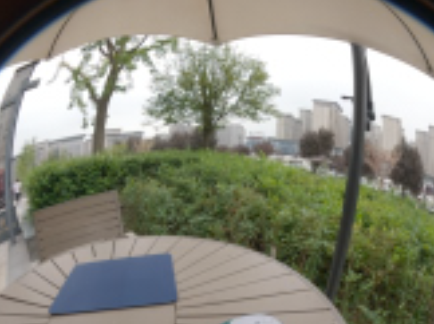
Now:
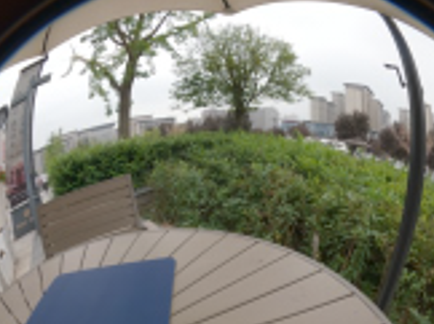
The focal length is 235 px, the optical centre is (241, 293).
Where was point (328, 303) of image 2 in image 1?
[275, 278]
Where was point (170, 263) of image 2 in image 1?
[167, 256]
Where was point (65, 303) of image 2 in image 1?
[91, 280]
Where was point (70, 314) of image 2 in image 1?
[99, 286]
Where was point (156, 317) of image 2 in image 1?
[167, 284]
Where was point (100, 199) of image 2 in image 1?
[90, 210]
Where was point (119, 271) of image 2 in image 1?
[130, 261]
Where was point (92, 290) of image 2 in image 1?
[112, 272]
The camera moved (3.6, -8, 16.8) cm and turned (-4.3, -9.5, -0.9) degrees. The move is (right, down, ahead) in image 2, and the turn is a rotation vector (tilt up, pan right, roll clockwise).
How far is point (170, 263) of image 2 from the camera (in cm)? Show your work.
Same point in image 1: (167, 256)
Lens distortion: small
Without the rotation = (167, 256) rotated by (4.3, 9.5, 0.9) degrees = (208, 239)
Shift in x = 208 - 170 = 38 px
Pixels from centre = 208 - 241 = -33 px
Depth = (focal length × move right - pixels from centre × move ahead) / shift = (235 × 3.6 - (-33) × 16.8) / 38 = (846 - (-554.4)) / 38 = 1400.4 / 38 = 36.9 cm
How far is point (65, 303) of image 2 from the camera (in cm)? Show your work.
Same point in image 1: (91, 280)
Lens distortion: too large to triangulate
Depth ≈ 28.7 cm
